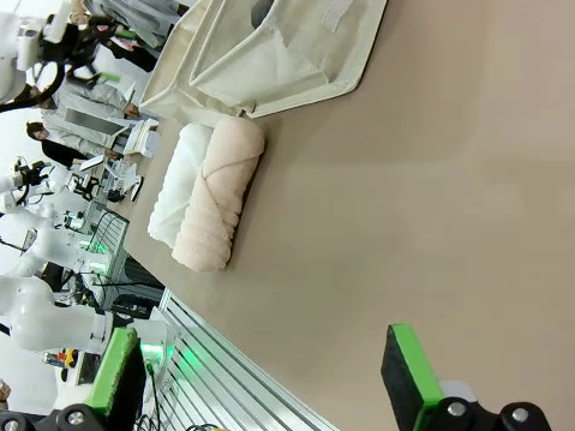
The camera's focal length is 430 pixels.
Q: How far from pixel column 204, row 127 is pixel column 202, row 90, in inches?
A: 3.6 in
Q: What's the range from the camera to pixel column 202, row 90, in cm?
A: 63.2 cm
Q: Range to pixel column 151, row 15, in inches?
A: 94.9 in
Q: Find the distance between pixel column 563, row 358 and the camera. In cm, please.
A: 20.9 cm
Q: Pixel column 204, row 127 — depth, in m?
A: 0.714 m
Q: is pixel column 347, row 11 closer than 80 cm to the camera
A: yes
